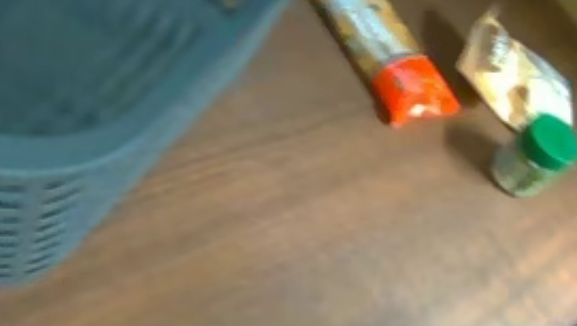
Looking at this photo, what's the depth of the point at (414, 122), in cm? 79.0 centimetres
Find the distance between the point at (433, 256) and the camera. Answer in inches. 27.5 inches
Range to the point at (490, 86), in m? 0.820 metres
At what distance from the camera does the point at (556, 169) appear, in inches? 28.7 inches
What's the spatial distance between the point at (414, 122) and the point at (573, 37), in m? 0.385 metres
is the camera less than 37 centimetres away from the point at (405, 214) No
